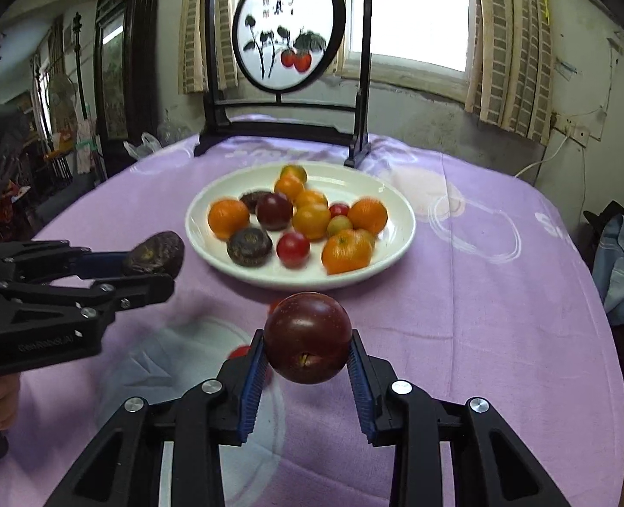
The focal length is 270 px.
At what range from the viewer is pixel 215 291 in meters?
0.23

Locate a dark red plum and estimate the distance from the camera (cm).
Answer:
(306, 334), 9.5 cm

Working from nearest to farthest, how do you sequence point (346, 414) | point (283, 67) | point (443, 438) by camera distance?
point (443, 438)
point (346, 414)
point (283, 67)

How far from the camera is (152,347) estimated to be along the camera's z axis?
182 millimetres

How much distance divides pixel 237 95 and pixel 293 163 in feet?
3.39

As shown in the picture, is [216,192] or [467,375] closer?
[467,375]

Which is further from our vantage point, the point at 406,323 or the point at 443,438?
the point at 406,323

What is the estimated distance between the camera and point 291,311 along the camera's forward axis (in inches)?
4.05

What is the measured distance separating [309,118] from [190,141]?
0.67m

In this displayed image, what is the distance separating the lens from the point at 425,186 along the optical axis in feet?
1.28

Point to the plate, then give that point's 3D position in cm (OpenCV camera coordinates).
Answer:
[397,218], at (10.0, -4.2, 30.0)

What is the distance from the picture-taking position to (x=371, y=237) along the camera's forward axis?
257 millimetres

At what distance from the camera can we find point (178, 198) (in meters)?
0.36

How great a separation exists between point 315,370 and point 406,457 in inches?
2.12

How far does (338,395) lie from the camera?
16.3 centimetres

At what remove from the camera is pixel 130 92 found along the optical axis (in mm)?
1024

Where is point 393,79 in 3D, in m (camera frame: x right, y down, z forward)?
(0.322, -0.691, 0.848)

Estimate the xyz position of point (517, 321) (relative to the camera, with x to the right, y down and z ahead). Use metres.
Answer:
(0.205, 0.064, 0.200)

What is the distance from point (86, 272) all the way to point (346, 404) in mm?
199
